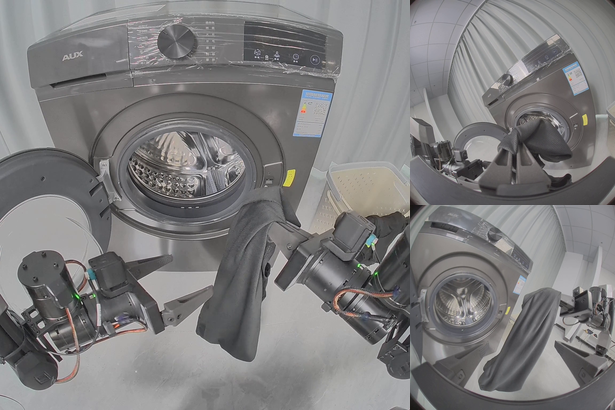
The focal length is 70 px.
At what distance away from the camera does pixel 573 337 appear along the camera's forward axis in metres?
1.28

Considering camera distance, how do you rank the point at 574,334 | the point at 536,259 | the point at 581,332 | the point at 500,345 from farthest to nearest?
the point at 581,332 > the point at 574,334 > the point at 536,259 > the point at 500,345

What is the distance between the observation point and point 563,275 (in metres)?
1.98

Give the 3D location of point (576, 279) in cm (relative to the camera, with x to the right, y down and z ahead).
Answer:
(220.2, -98.9, 172.4)

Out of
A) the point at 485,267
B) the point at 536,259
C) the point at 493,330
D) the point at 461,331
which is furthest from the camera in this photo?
the point at 536,259

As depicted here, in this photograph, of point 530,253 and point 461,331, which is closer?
point 461,331

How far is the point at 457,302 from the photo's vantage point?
48.1 centimetres

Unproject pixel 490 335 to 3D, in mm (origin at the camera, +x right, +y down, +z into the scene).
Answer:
(-151, 193, 457)

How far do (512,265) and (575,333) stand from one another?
79.67 inches

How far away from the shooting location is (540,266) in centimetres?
126.0

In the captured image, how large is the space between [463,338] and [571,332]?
198.0 cm

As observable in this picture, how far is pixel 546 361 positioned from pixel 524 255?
109.9cm

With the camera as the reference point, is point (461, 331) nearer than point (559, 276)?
Yes

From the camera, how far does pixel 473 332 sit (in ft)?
1.20

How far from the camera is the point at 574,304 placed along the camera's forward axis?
12.6 centimetres

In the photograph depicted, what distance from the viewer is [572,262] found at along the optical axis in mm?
1715

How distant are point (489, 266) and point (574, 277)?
2844 mm

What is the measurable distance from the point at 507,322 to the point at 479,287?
379mm

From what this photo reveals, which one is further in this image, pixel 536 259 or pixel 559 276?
pixel 559 276

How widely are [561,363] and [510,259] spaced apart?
1.29 meters

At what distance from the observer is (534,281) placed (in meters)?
1.39

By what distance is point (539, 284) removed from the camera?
158.7 cm

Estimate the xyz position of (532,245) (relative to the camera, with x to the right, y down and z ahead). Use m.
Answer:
(0.303, -1.034, 0.879)
